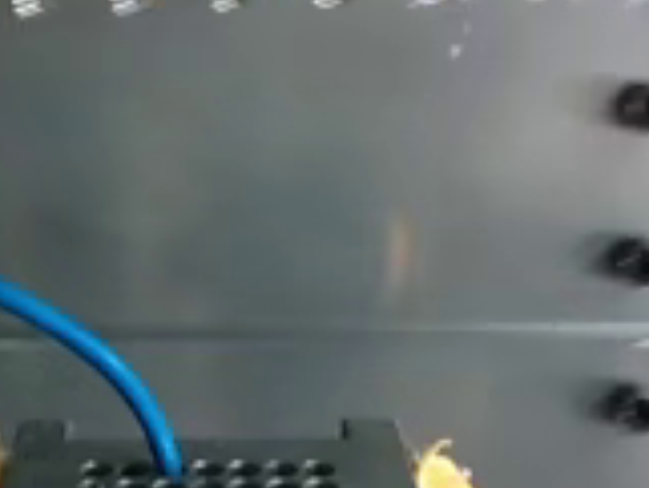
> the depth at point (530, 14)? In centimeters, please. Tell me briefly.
It's 24.3 cm away.
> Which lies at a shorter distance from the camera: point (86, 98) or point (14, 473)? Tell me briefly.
Looks like point (14, 473).
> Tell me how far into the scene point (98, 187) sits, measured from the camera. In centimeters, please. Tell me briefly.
Close to 24.9 cm.
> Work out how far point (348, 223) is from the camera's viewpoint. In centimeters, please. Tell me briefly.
It's 25.0 cm away.
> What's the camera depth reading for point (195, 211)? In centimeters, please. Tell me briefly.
That's 25.0 cm.
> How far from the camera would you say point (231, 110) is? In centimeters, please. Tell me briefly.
I'd say 24.6 cm.
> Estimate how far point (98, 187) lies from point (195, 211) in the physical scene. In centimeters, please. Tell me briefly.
I'd say 2.1 cm.
